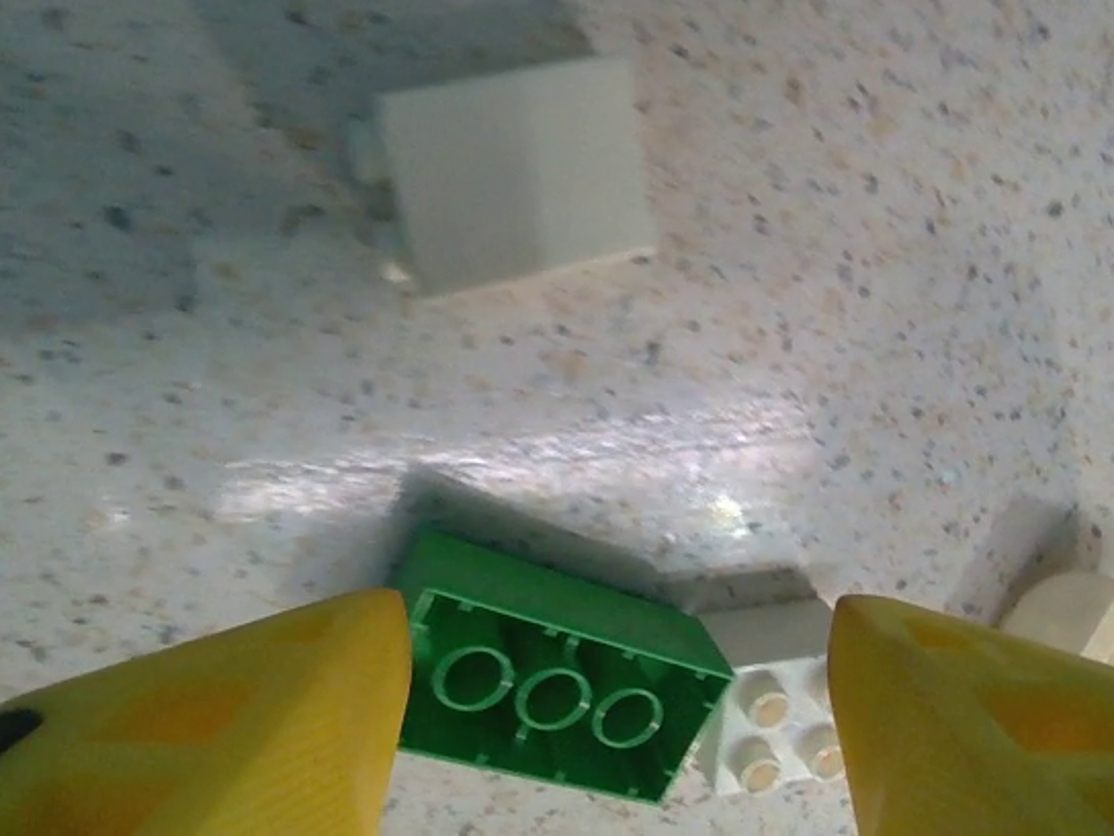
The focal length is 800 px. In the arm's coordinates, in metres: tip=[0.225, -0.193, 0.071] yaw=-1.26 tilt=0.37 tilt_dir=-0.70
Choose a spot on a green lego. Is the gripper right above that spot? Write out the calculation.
Green lego: at (560, 695)
Spot straight below the gripper: (515, 439)
Error right in the picture ≈ 0.003 m
Error up in the picture ≈ -0.044 m
Picture right, in the arm's axes = (cos(yaw), sin(yaw)) = (cos(-1.26), sin(-1.26)) = (0.306, -0.952)
Picture up, in the arm's axes = (-sin(yaw), cos(yaw)) = (0.952, 0.306)
Move = error right × picture right + error up × picture up = 0.003 × (0.306, -0.952) + (-0.044) × (0.952, 0.306) = (-0.041, -0.016) m
Goal = tip + move = (0.225, -0.193) + (-0.041, -0.016) = (0.184, -0.209) m
Distance to move = √((-0.041)² + (-0.016)²) = 0.044 m
Lined up (within 0.02 m)? 0.044 ≥ 0.02, so no
